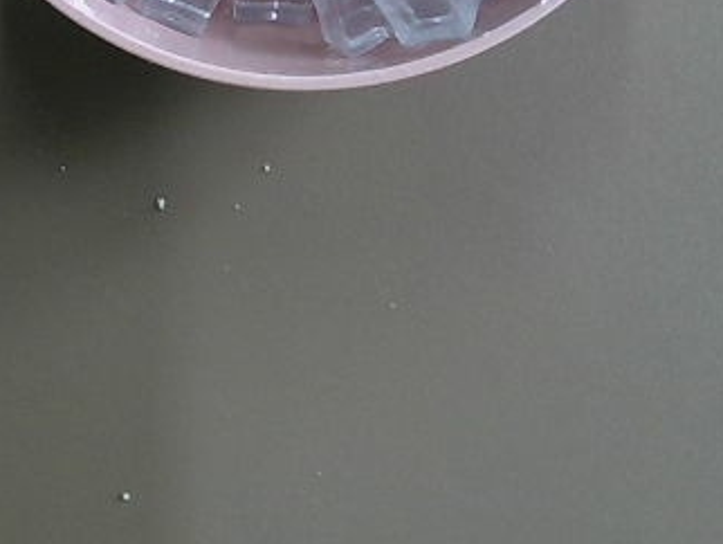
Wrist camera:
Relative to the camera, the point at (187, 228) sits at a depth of 34.3 centimetres.
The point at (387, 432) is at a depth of 35.4 centimetres.
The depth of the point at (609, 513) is 36.0 centimetres.
